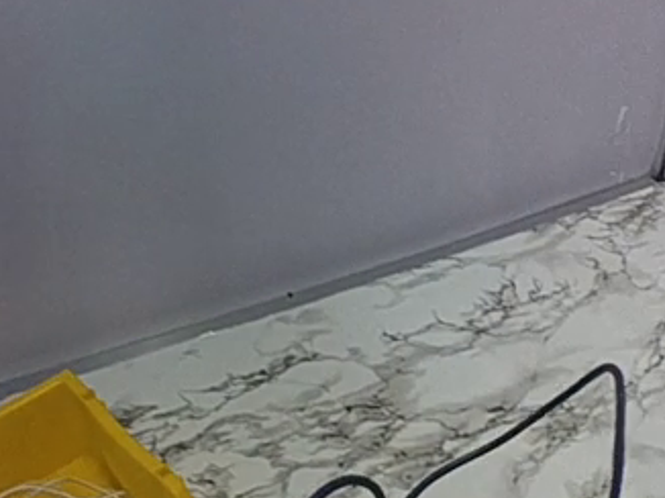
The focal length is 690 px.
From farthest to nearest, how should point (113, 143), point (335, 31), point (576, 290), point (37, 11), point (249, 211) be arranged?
point (576, 290) → point (249, 211) → point (335, 31) → point (113, 143) → point (37, 11)

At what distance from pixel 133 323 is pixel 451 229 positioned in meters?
0.34

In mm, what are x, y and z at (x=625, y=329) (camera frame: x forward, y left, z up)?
(588, -267, -72)

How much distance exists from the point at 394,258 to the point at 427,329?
113mm

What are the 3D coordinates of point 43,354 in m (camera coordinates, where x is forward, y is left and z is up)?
(0.568, 0.254, -0.094)

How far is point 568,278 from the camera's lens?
65.5cm

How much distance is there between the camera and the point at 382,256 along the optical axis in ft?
2.27

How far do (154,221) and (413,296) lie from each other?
9.72 inches

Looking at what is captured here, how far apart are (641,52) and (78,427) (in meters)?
0.70

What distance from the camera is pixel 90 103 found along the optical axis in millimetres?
480

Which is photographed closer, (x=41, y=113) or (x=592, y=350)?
(x=41, y=113)

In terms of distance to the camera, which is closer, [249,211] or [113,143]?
[113,143]

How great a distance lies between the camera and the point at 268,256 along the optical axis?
627 millimetres

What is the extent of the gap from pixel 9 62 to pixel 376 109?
0.31 metres

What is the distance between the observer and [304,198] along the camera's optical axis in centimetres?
61.5

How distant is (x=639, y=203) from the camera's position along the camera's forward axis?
2.525ft

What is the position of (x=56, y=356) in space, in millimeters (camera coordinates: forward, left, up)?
(576, 246, -96)

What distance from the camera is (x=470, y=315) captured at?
613mm

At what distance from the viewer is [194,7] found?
48.0 cm

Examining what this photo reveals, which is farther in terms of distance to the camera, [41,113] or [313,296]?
[313,296]

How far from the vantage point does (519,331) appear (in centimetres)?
59.3

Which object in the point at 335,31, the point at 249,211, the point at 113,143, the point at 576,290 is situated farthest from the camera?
the point at 576,290

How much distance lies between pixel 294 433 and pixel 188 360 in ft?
0.41
